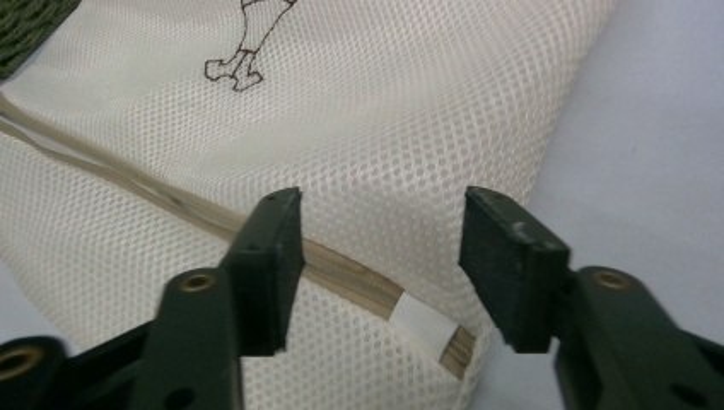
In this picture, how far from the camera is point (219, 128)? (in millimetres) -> Roughly 218mm.
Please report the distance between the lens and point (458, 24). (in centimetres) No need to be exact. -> Roughly 18cm.
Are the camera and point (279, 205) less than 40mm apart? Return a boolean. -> False
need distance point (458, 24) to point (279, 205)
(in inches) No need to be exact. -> Roughly 6in.
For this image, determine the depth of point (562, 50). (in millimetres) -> Roughly 159mm.
